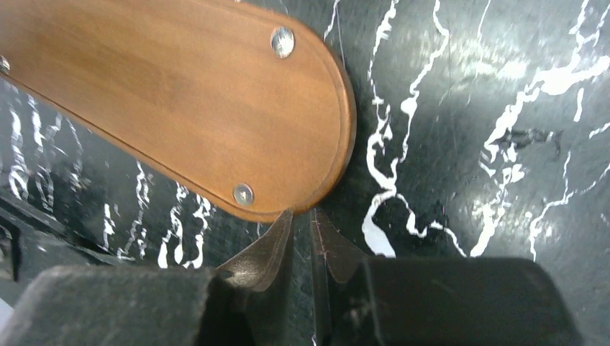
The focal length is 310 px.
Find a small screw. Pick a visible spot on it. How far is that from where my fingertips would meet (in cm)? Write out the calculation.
Where the fingertips would meet: pixel (289, 213), depth ≈ 14.9 cm
Small screw: pixel (283, 37), depth ≈ 13.6 cm
Ahead = object depth - fingertip depth = 13.6 - 14.9 = -1.3 cm
Right of the fingertips ≈ -0.2 cm
Down from the fingertips ≈ -7.8 cm
Total distance = √(ahead² + right² + down²) = √((-1.3)² + (-0.2)² + (-7.8)²) = 7.9 cm
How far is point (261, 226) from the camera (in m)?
0.195
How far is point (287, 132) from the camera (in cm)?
14.5
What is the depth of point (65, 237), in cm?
29.2
